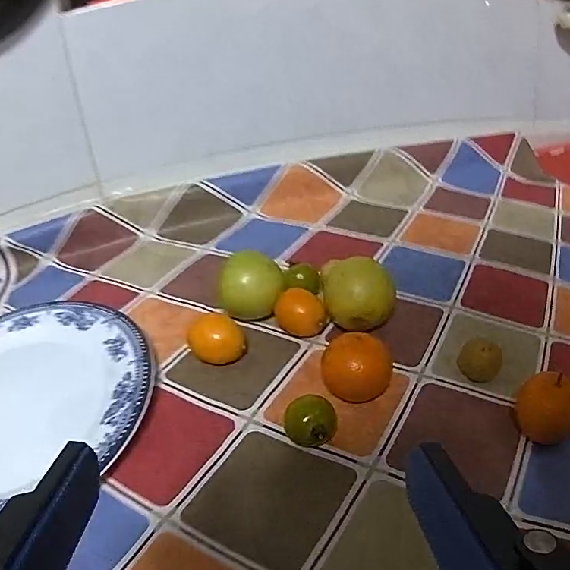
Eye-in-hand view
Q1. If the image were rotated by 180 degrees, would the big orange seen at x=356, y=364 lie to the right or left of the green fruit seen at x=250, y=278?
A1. left

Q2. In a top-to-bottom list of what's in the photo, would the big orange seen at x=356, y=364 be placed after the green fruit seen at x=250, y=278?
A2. yes

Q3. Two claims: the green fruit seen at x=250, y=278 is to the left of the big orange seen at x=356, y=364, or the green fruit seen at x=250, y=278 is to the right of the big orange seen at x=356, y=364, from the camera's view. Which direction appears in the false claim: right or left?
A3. right

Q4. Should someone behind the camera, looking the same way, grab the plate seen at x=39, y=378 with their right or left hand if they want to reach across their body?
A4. right

